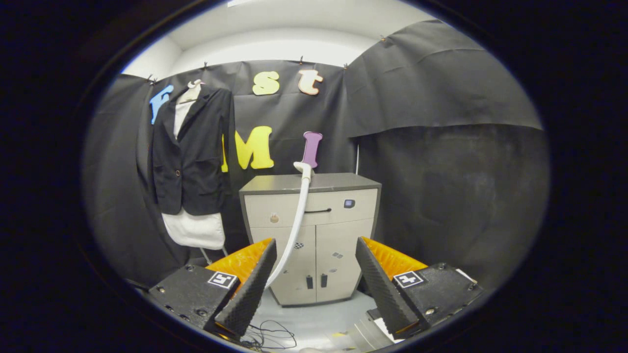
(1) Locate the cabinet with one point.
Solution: x=314, y=235
